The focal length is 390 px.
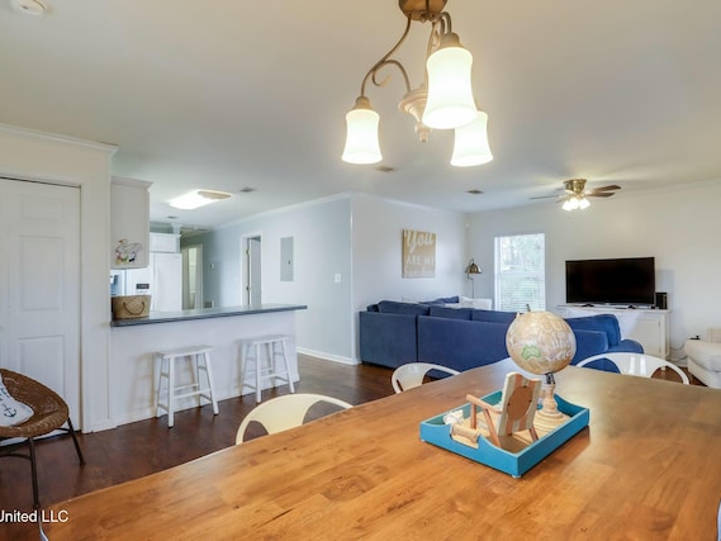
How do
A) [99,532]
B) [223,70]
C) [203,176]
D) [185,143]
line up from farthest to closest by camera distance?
1. [203,176]
2. [185,143]
3. [223,70]
4. [99,532]

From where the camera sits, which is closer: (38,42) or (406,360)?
(38,42)

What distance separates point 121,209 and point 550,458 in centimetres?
362

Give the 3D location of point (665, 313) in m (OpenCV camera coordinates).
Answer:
(3.80, 0.54, 4.85)

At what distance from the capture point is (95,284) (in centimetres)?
312

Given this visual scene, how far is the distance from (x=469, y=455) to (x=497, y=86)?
6.87ft

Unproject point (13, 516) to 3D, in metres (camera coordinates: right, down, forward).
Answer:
(-1.75, 1.24, 1.98)

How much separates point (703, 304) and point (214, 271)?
807cm

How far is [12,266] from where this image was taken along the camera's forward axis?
111 inches

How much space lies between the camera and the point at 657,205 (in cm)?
518

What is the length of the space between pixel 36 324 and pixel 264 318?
74.8 inches

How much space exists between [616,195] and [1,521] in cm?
681

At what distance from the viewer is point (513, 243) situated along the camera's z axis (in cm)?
667

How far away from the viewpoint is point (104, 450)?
108 inches

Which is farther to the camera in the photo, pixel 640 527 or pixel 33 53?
pixel 33 53

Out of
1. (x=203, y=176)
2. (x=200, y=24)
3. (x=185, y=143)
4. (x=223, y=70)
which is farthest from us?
(x=203, y=176)

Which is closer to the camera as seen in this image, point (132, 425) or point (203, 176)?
point (132, 425)

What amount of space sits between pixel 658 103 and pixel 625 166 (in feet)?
5.68

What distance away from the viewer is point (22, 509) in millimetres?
2036

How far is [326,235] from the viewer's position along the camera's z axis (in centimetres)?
548

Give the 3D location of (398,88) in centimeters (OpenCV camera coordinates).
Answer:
(22, -106, 228)

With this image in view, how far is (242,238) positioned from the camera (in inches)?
285

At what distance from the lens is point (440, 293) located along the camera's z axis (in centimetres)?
657
